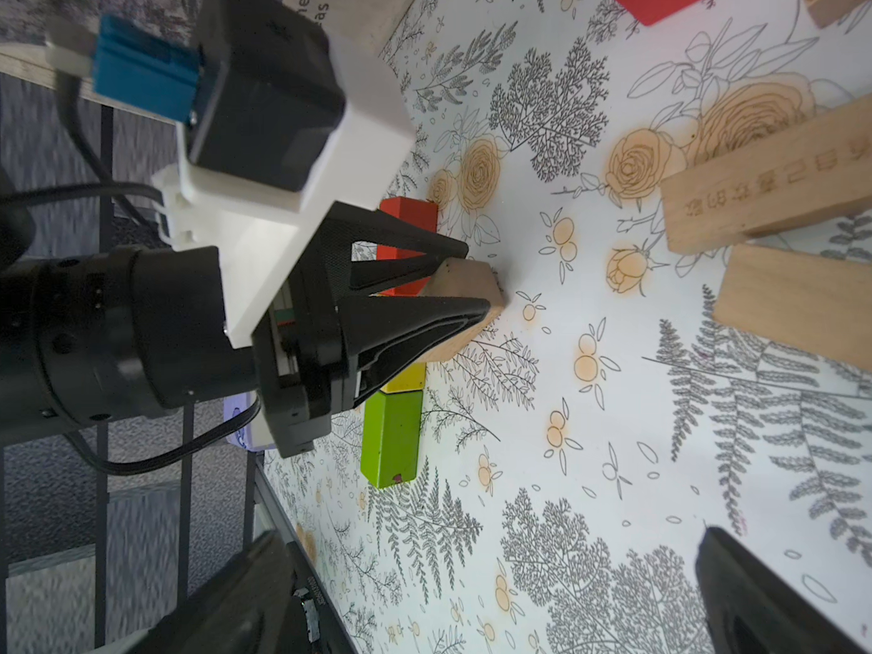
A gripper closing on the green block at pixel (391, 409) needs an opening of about 3.8 centimeters.
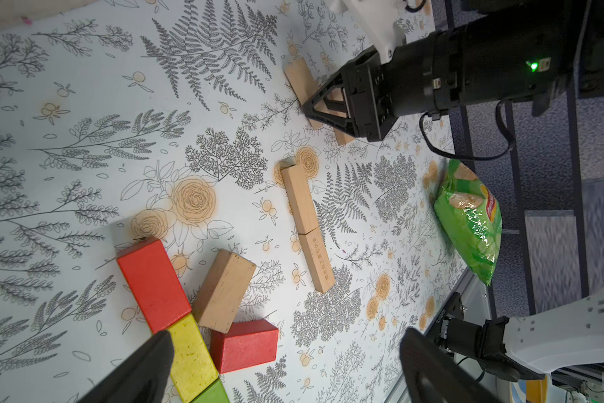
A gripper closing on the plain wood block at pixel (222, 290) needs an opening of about 3.7 centimeters.
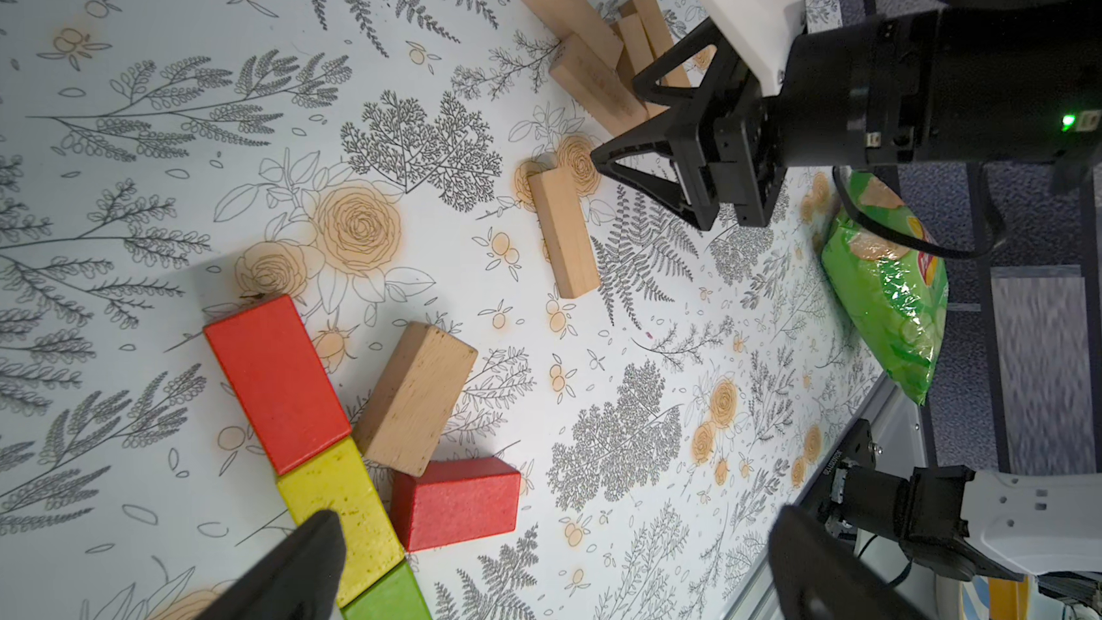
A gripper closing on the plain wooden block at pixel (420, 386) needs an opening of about 3.6 centimeters.
